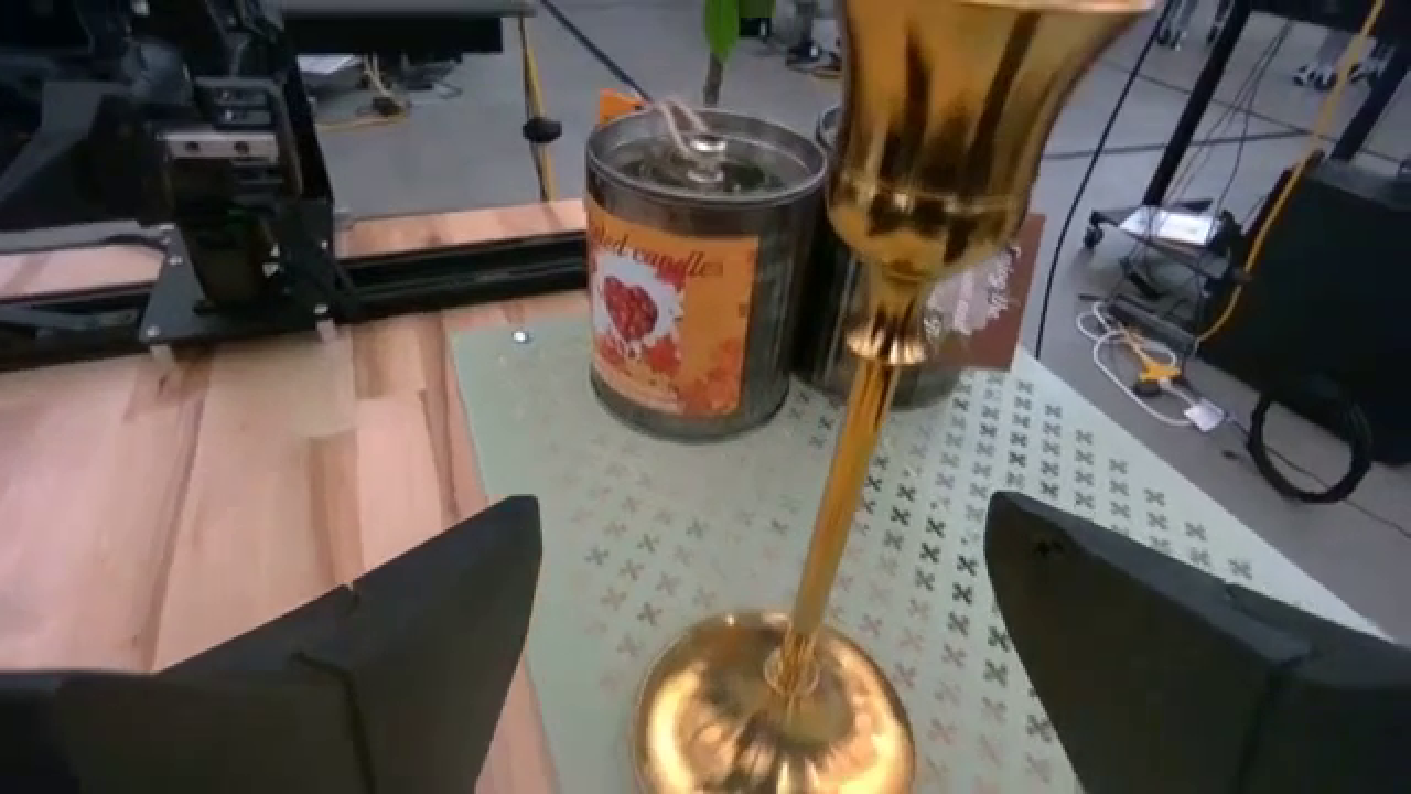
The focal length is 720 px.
* **length of the round silver-lidded tin @ (702, 210):** 114 millimetres.
* **the round silver-lidded tin @ (702, 210) distance from lens:** 201 millimetres.
* **sensor-to-shiny gold candle stick holder @ (772, 715) distance:** 162 millimetres.
* **estimated width of the round silver-lidded tin @ (702, 210):** 67 millimetres.
